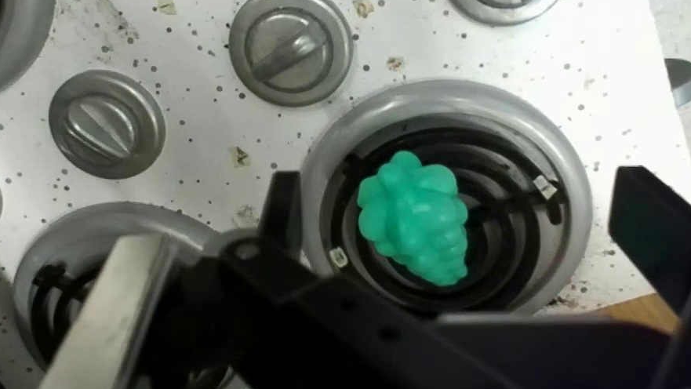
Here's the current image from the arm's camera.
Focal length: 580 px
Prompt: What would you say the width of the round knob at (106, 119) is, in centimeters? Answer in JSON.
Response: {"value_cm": 5.1}

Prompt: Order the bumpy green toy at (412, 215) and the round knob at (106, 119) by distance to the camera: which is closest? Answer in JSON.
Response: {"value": "bumpy green toy"}

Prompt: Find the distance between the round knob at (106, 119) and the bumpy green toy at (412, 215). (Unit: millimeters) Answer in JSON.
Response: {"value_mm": 144}

